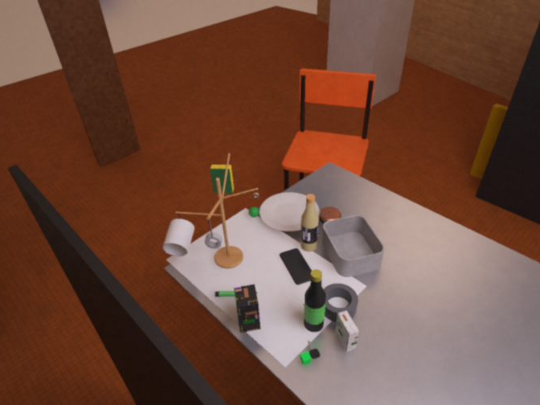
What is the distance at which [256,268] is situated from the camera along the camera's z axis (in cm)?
139.8

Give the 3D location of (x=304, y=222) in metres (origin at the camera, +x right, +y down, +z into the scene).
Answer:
(0.120, 0.071, 1.370)

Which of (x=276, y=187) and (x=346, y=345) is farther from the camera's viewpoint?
(x=276, y=187)

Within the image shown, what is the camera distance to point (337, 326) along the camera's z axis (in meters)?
1.18

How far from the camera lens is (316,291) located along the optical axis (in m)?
1.09

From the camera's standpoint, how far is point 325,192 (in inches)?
67.70

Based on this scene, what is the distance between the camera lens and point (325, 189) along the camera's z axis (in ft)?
5.70

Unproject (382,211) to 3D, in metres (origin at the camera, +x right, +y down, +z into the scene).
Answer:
(0.450, 0.038, 1.610)

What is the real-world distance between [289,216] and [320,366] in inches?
24.72

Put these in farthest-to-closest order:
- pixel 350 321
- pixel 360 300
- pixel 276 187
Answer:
pixel 276 187 → pixel 360 300 → pixel 350 321

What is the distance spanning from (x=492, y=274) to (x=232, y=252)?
88.6 cm

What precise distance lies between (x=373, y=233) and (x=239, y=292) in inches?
20.95

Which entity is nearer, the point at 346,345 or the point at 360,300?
the point at 346,345

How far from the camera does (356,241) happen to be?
1479 mm

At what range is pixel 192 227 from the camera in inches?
53.33

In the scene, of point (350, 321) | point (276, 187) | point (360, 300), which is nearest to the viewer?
point (350, 321)

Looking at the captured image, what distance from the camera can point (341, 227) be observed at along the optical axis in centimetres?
148.5

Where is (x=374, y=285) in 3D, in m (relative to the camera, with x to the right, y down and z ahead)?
(0.347, 0.275, 1.326)

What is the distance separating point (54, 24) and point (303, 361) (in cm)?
248.7

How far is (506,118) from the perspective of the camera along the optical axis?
7.522 feet

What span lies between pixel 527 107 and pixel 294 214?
1.53 m

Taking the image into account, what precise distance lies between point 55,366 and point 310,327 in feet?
4.39
